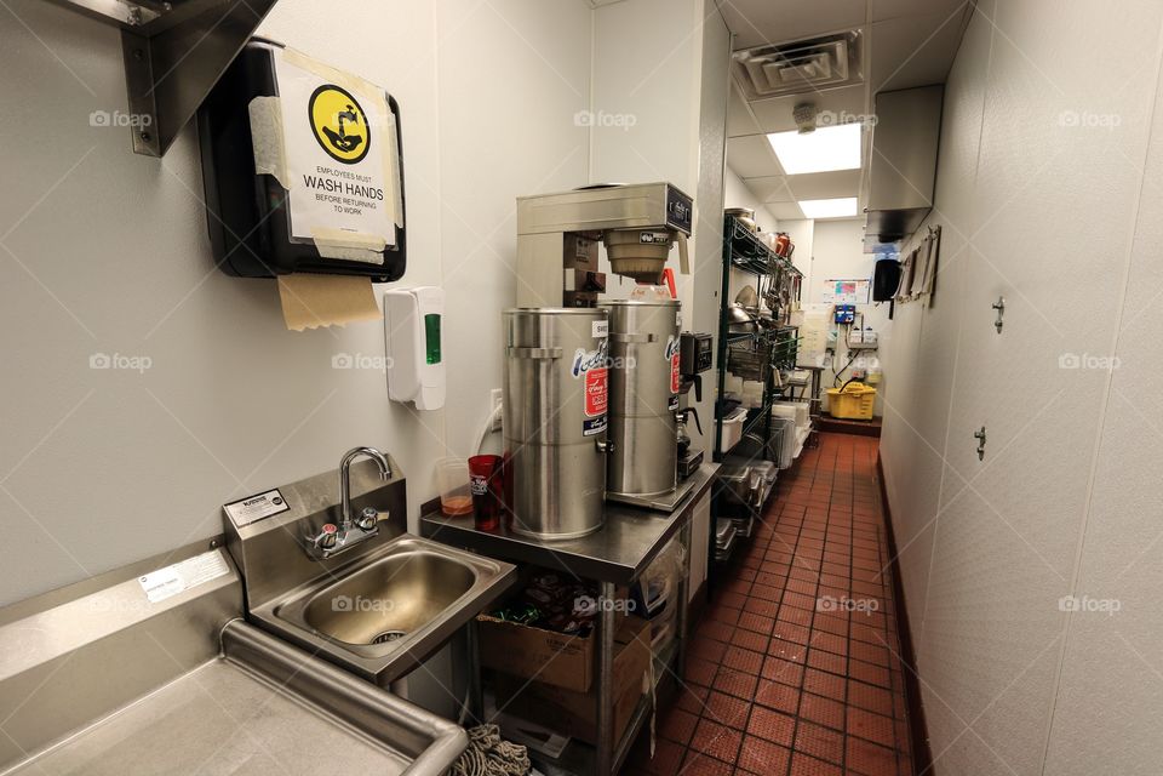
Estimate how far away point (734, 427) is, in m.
2.867
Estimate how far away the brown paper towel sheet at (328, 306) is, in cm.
111.5
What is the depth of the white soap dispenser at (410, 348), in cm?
137.0
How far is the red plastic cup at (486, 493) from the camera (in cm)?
148.8
